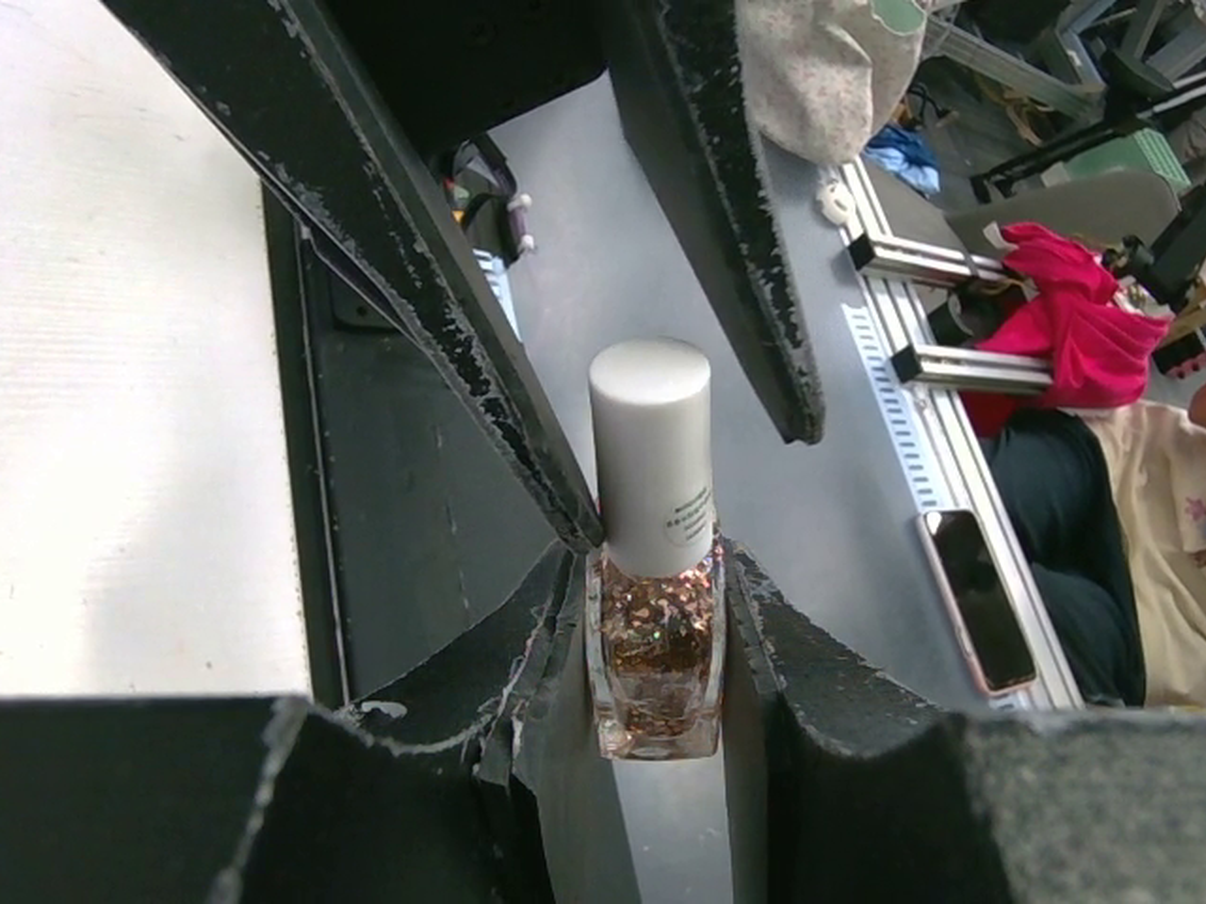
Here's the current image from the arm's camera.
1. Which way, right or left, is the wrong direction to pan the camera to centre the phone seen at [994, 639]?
left
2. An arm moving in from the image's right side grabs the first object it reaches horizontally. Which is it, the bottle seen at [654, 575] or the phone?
the phone
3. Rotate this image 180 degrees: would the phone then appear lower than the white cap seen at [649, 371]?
no
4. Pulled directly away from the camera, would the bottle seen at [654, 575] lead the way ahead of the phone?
no
